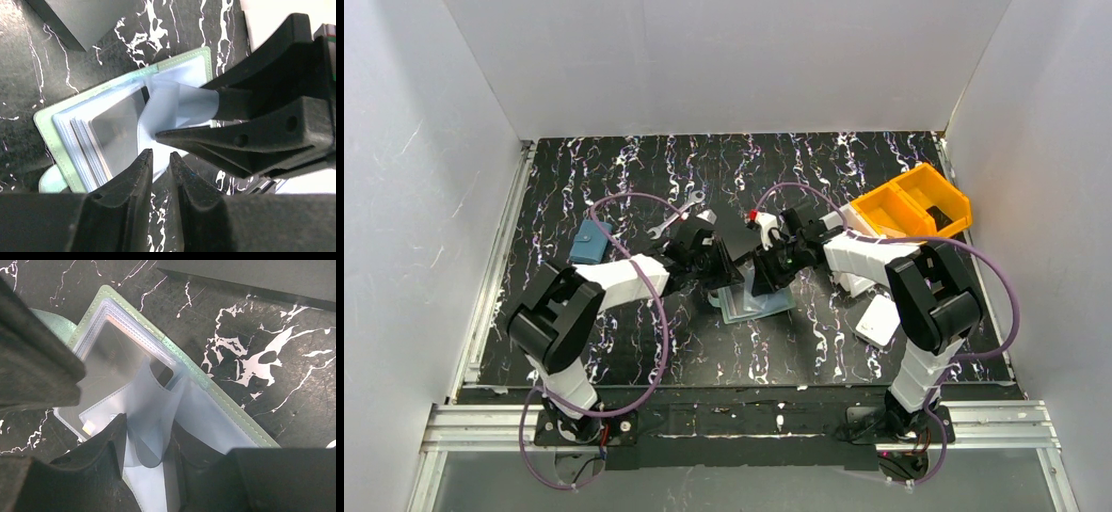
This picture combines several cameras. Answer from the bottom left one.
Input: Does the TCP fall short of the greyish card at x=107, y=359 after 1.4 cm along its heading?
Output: yes
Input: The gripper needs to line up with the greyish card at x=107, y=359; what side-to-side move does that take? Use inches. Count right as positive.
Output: -0.7
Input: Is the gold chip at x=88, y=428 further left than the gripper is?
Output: yes
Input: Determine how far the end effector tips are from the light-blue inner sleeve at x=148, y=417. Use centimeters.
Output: 1.9
